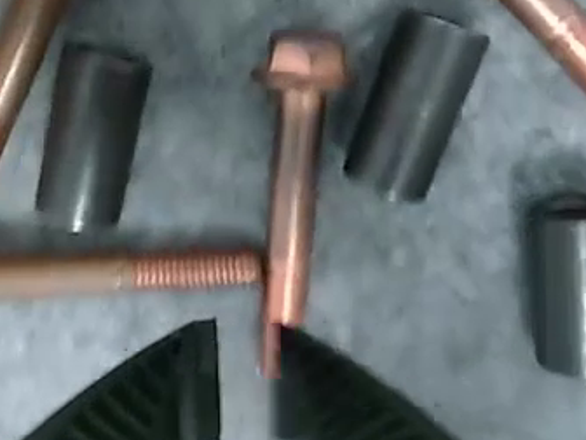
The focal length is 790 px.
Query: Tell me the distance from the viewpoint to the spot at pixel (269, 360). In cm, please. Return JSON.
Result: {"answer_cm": 17.6}
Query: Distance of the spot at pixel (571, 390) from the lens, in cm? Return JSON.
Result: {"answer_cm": 18.1}
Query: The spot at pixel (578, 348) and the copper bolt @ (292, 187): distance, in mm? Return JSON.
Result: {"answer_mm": 66}
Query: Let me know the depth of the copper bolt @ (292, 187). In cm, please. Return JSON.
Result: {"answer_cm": 15.9}
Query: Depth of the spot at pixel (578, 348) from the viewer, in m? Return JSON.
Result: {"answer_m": 0.161}
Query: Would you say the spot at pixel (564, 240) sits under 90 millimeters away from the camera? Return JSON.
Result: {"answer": false}
